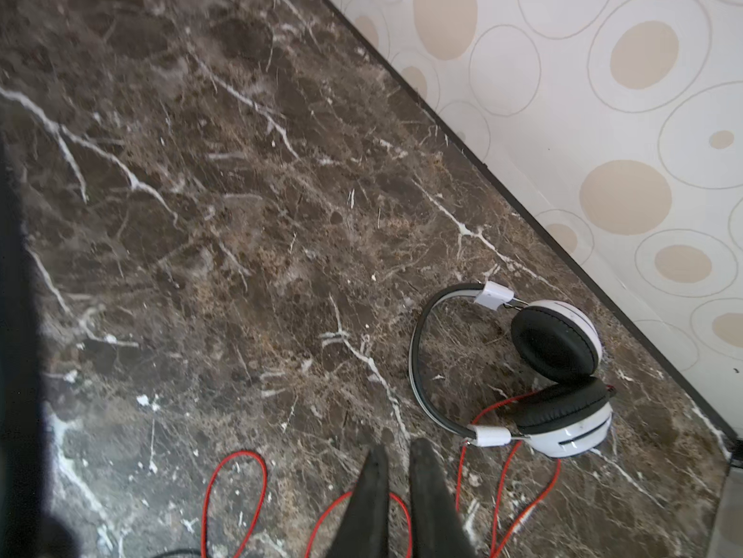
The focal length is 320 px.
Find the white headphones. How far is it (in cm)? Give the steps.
Pixel: (564, 417)
Opposite edges: (501, 445), (523, 302)
Span in pixels = sqrt((523 - 501)^2 + (445 - 302)^2) = 145 px
Physical span ≈ 15.6 cm
Distance = focal length * physical span / span in pixels = 320 * 15.6 / 145 = 34.4 cm
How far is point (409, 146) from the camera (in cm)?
47.0
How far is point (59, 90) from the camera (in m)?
0.357
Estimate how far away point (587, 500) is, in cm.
38.9
